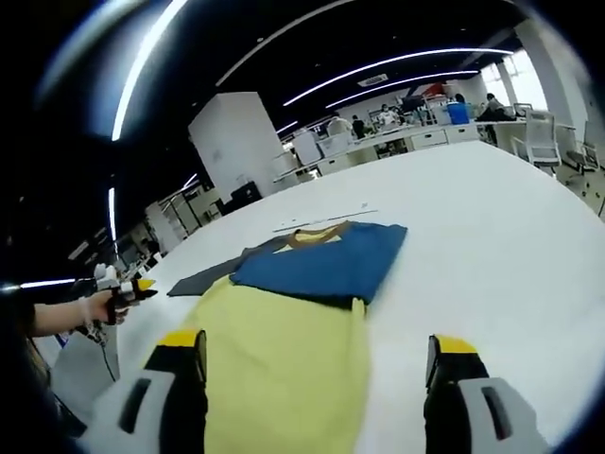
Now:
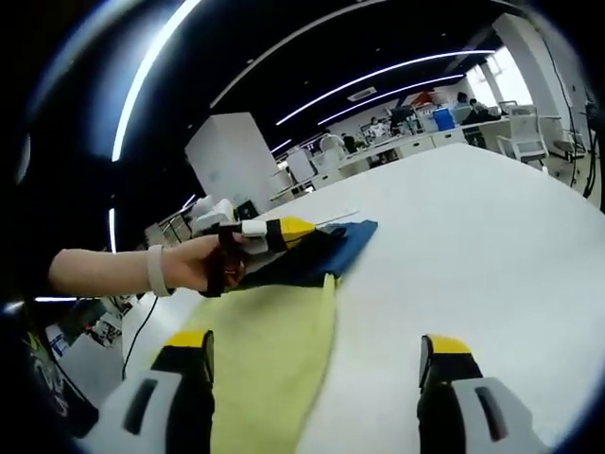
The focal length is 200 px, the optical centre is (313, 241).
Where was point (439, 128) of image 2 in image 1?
[452, 121]
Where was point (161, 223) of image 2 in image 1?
[161, 202]
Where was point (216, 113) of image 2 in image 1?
[223, 91]
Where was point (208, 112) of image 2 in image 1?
[214, 90]
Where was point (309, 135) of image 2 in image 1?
[317, 118]
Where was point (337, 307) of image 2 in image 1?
[364, 344]
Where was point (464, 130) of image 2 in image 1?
[478, 127]
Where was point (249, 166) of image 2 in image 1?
[253, 147]
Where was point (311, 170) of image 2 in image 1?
[317, 154]
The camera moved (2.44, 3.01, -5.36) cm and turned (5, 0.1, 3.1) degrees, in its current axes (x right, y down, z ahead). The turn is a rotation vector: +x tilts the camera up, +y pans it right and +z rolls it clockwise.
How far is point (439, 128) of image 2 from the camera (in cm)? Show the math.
In image 1: (452, 121)
Lens distortion: too large to triangulate
Estimated depth: about 172.9 cm
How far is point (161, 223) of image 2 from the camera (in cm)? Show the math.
In image 1: (161, 202)
Lens distortion: too large to triangulate
Estimated depth: about 482.9 cm
